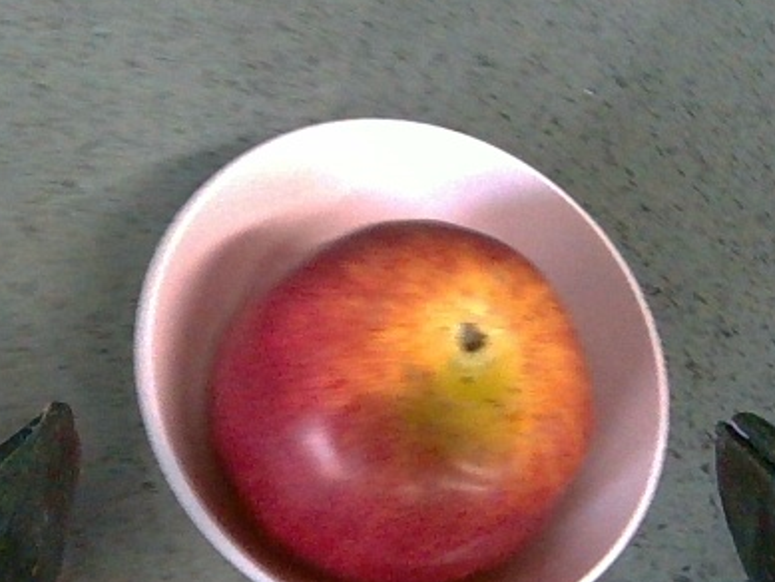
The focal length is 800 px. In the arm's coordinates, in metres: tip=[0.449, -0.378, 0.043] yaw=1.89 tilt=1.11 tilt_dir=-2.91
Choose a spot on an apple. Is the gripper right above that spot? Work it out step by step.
Apple: at (399, 401)
Going straight down, the gripper lands at: (304, 545)
Gap right in the image ≈ 0.011 m
Gap up in the image ≈ 0.018 m
Image right, in the arm's axes = (cos(yaw), sin(yaw)) = (cos(1.89), sin(1.89)) = (-0.314, 0.949)
Image up, in the arm's axes = (-sin(yaw), cos(yaw)) = (-0.949, -0.314)
Move = gap right × image right + gap up × image up = 0.011 × (-0.314, 0.949) + 0.018 × (-0.949, -0.314) = (-0.021, 0.005) m
New position = tip + move = (0.449, -0.378) + (-0.021, 0.005) = (0.428, -0.373) m
Length of the move = √((-0.021)² + 0.005²) = 0.022 m
Lined up (within 0.02 m)? 0.022 ≥ 0.02, so no
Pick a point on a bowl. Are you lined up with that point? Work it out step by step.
Bowl: at (230, 250)
Going straight down, the gripper lands at: (304, 545)
Gap right in the image ≈ -0.019 m
Gap up in the image ≈ 0.068 m
Image right, in the arm's axes = (cos(yaw), sin(yaw)) = (cos(1.89), sin(1.89)) = (-0.314, 0.949)
Image up, in the arm's axes = (-sin(yaw), cos(yaw)) = (-0.949, -0.314)
Move = gap right × image right + gap up × image up = -0.019 × (-0.314, 0.949) + 0.068 × (-0.949, -0.314) = (-0.059, -0.039) m
New position = tip + move = (0.449, -0.378) + (-0.059, -0.039) = (0.390, -0.417) m
Length of the move = √((-0.059)² + (-0.039)²) = 0.071 m
Lined up (within 0.02 m)? 0.071 ≥ 0.02, so no
